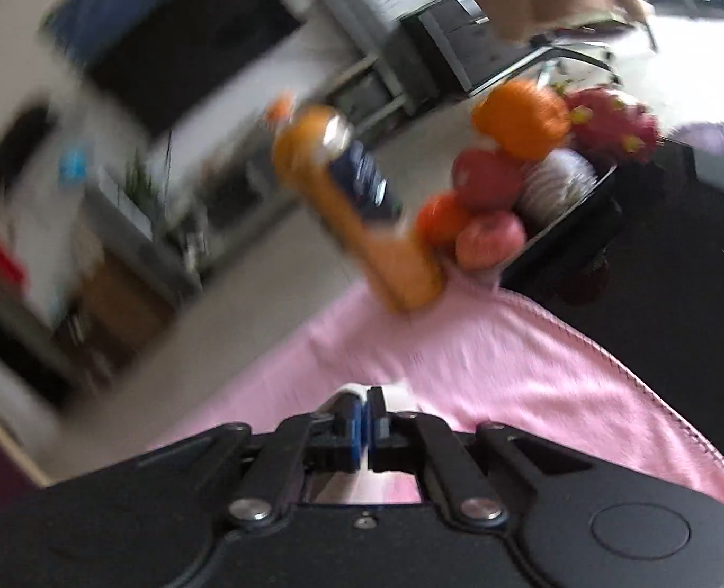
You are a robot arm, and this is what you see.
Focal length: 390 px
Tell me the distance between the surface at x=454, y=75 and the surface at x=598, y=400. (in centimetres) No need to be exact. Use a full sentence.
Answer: The segment joining the surface at x=454, y=75 and the surface at x=598, y=400 has a length of 218 cm.
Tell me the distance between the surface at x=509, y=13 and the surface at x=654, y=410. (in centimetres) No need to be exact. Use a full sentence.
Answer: The segment joining the surface at x=509, y=13 and the surface at x=654, y=410 has a length of 142 cm.
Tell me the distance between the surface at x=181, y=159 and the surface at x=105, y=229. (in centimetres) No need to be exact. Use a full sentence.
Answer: The segment joining the surface at x=181, y=159 and the surface at x=105, y=229 has a length of 64 cm.
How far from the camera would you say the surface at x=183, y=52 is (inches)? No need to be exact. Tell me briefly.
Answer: The depth of the surface at x=183, y=52 is 71 in.
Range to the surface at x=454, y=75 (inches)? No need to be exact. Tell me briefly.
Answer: The surface at x=454, y=75 sits 77 in from the camera.
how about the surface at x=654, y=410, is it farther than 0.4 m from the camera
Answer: no
